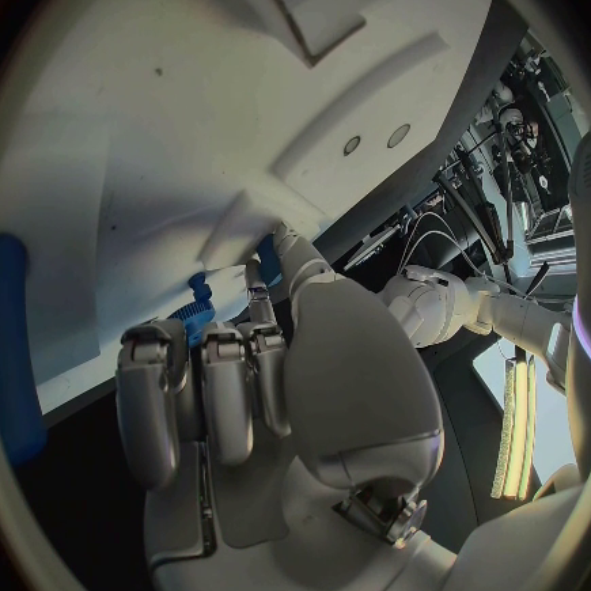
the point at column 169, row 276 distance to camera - 100 millimetres
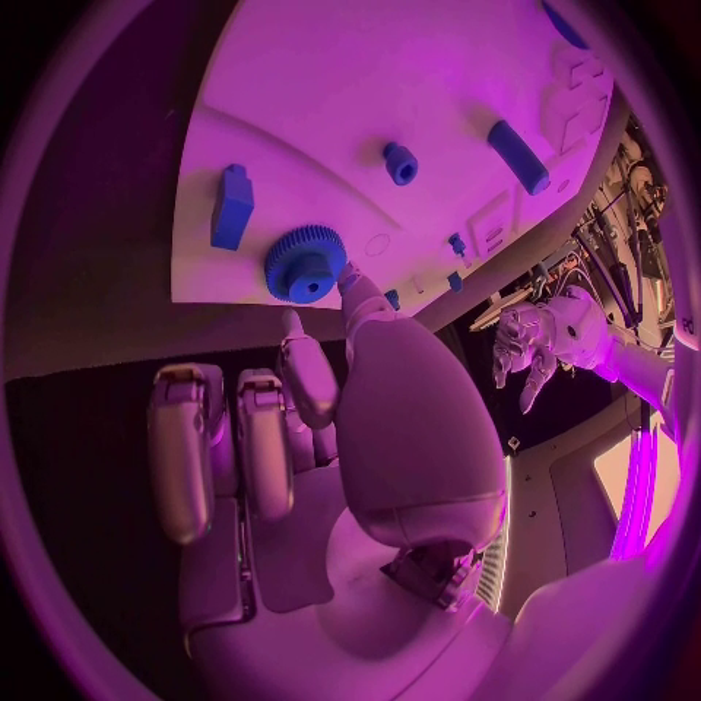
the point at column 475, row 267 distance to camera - 283 millimetres
